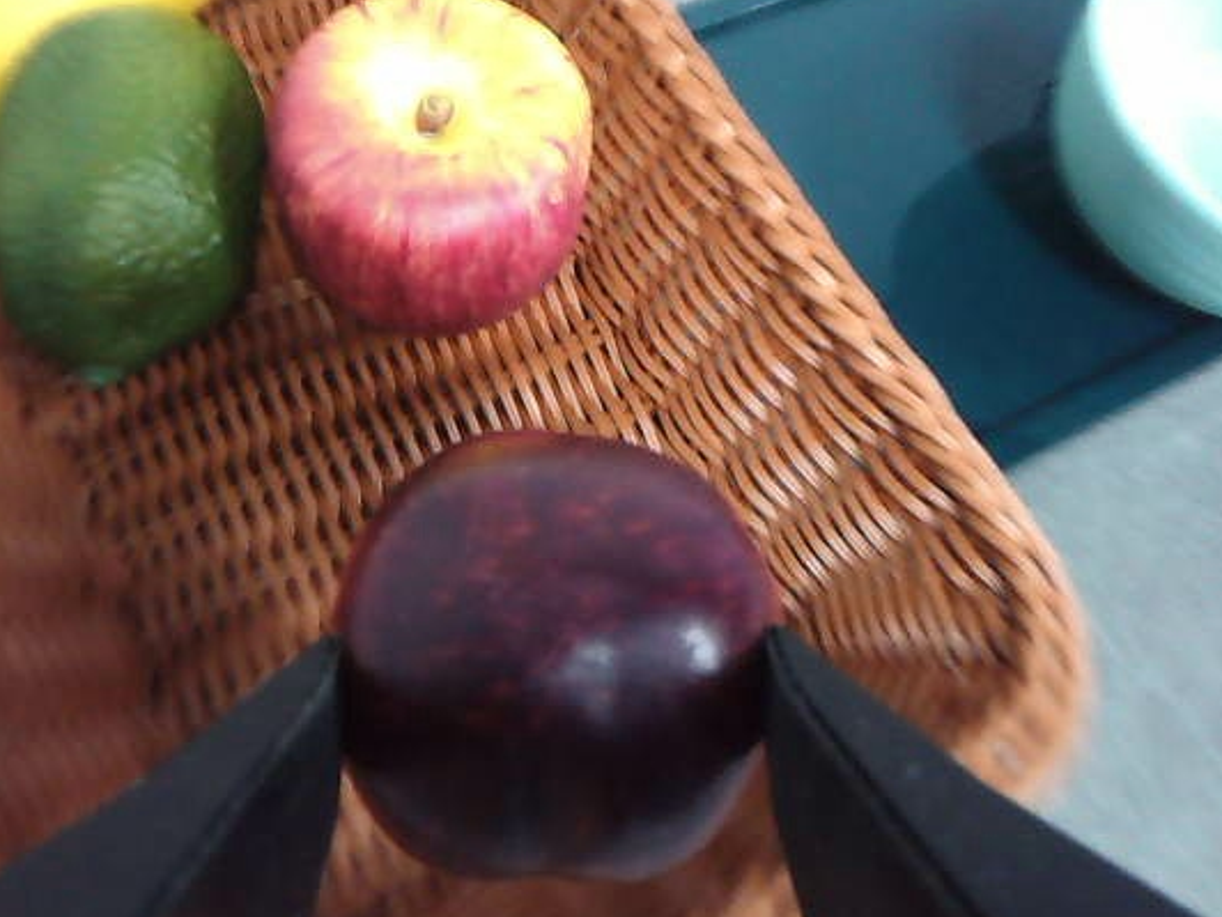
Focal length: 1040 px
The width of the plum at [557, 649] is 4.6 cm.
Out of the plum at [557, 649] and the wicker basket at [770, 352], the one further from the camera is the wicker basket.
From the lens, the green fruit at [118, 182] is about 20.9 cm away.
